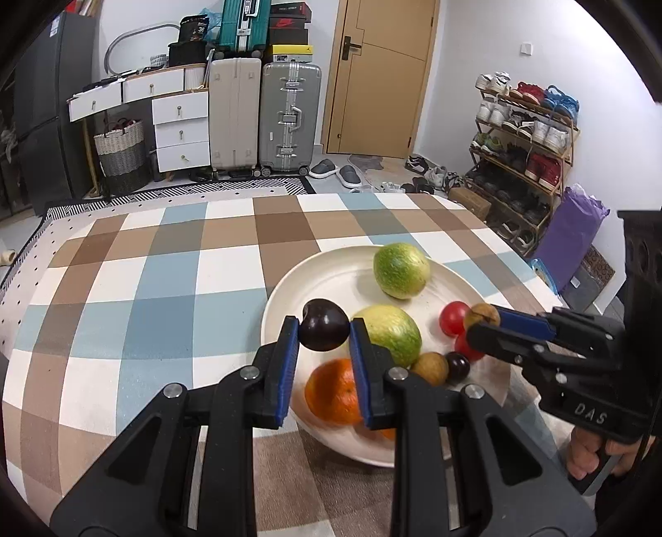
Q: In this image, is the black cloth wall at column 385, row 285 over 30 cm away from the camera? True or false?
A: The camera can't see the black cloth wall from here.
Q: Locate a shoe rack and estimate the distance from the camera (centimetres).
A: column 521, row 153, 107 cm
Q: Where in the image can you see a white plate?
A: column 285, row 290
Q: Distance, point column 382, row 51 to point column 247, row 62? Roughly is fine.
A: Best guess: 121 cm.
